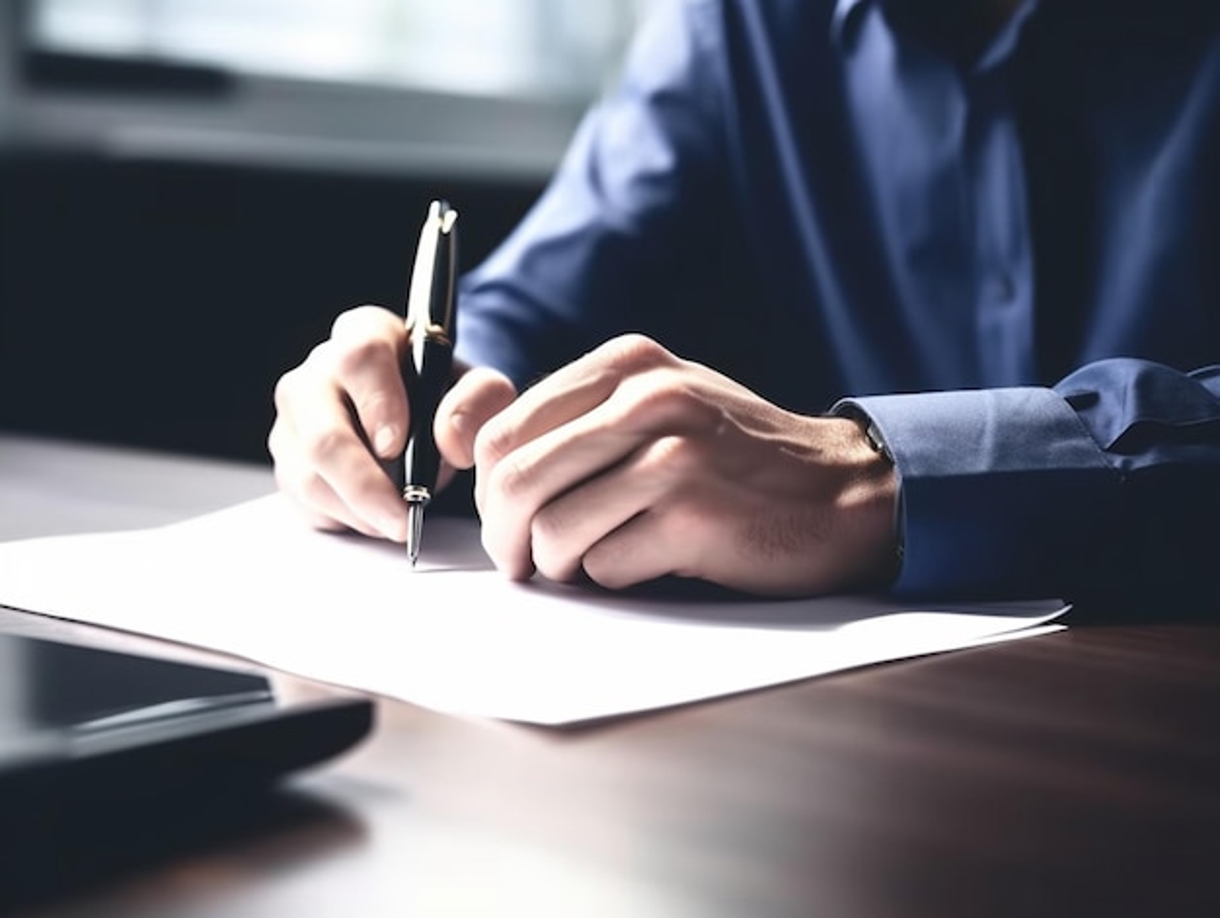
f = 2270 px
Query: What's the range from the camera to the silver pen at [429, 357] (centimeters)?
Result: The silver pen at [429, 357] sits about 83.6 cm away.
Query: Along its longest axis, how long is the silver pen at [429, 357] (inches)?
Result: I'd say 5.3 in.
